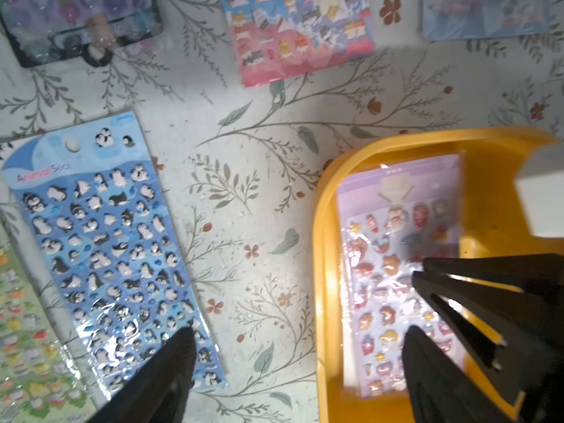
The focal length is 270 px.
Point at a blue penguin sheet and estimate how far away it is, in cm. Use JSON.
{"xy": [80, 174], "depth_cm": 18.7}
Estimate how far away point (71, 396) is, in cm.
22.1
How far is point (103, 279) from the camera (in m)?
0.205
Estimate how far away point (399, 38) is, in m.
0.189
